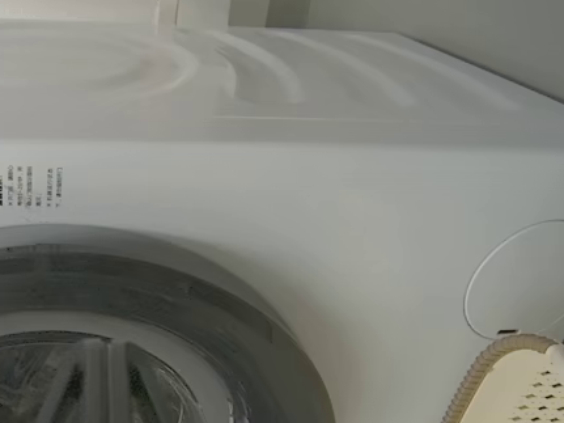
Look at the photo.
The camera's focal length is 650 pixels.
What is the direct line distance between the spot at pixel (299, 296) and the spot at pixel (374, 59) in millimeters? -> 270
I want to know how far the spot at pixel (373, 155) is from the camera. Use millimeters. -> 452
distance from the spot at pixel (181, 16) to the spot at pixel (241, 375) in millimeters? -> 822
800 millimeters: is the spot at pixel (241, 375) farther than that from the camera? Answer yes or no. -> No.
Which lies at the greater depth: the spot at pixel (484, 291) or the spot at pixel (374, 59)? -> spot at pixel (374, 59)
